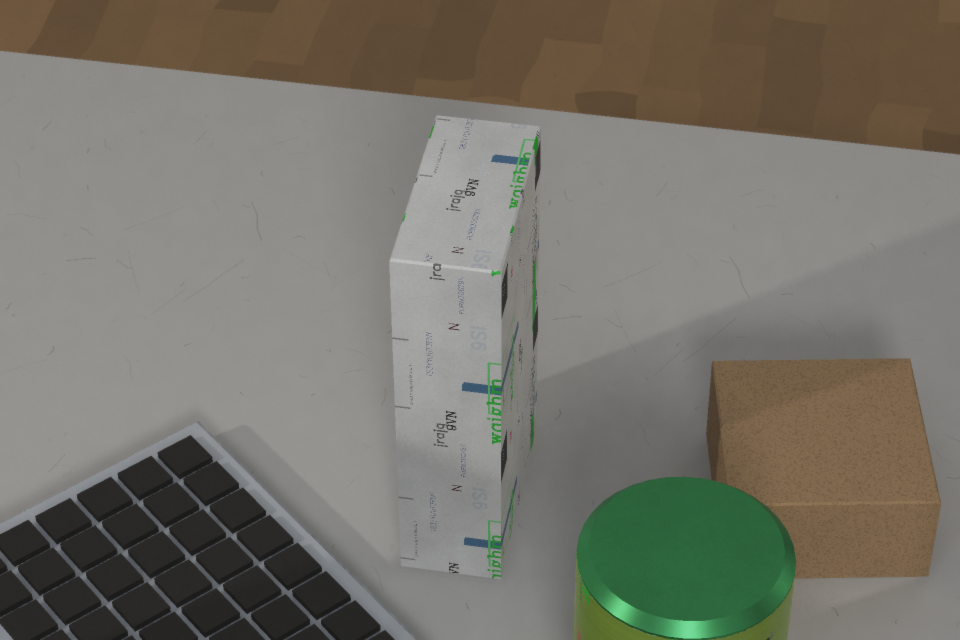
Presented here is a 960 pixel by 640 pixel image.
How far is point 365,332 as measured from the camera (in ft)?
3.504

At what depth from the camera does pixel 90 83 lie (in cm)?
120.5

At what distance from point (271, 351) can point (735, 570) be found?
12.13 inches

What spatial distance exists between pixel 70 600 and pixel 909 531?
12.70 inches

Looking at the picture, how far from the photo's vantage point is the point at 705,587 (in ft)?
2.658

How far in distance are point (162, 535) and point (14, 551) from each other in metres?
0.057

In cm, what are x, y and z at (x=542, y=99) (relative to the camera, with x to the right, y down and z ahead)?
(6.0, -21.0, 233.2)

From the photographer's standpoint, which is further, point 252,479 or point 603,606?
point 252,479

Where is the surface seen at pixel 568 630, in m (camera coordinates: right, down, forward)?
(0.034, 0.119, 0.941)

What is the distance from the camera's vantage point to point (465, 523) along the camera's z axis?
3.090 ft

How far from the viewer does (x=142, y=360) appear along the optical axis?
105.5 cm

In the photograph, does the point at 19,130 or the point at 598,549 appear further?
the point at 19,130

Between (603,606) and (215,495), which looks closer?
(603,606)

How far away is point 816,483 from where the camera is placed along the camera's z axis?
0.939 metres

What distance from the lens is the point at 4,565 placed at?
94.4 centimetres

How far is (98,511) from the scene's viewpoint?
965 millimetres

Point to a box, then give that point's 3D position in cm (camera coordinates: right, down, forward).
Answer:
[466,343], at (-0.5, 0.8, 87.9)
